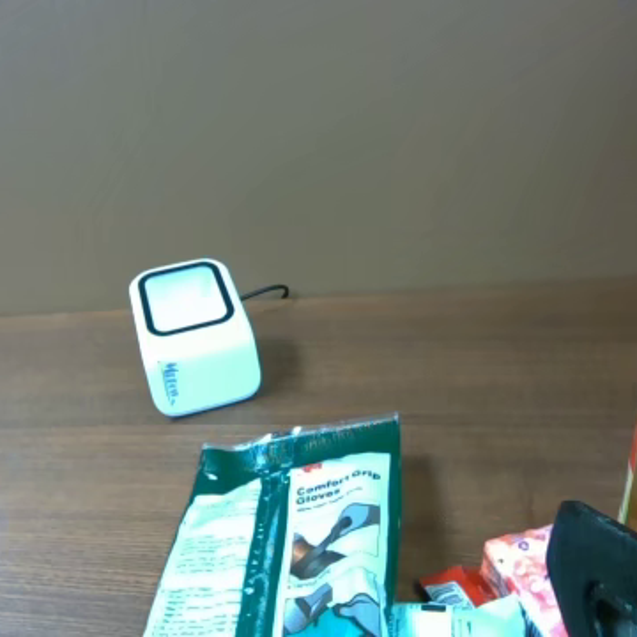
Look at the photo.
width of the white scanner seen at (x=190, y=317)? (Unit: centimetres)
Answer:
about 8.8 centimetres
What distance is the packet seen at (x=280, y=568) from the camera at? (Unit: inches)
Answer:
about 11.2 inches
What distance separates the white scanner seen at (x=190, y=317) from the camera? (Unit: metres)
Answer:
about 0.469 metres
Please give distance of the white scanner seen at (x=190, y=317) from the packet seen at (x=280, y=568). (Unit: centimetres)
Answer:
about 23.3 centimetres
